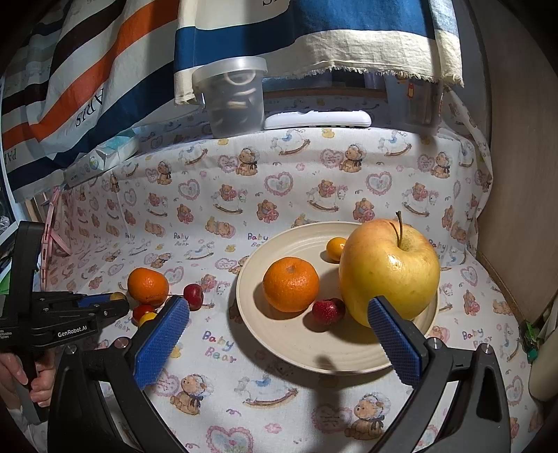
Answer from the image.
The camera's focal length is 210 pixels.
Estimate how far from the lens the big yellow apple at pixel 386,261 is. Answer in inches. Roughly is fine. About 5 in
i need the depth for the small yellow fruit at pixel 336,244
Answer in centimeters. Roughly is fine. About 23 cm
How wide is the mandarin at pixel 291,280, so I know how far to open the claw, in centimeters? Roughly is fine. About 5 cm
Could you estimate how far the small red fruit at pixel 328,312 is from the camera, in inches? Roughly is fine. About 6 in
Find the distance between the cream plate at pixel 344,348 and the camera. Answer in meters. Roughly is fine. About 0.15 m
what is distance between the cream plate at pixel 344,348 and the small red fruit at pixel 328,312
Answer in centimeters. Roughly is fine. About 3 cm
